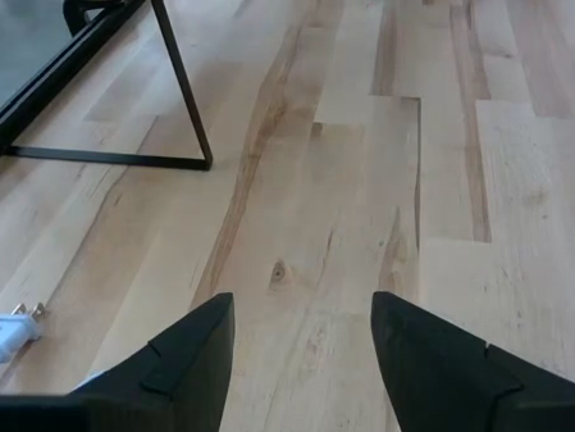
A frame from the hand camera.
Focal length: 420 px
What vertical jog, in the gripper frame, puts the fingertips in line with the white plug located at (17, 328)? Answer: Down by 2.9 inches
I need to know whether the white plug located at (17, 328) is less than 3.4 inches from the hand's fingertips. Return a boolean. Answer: False
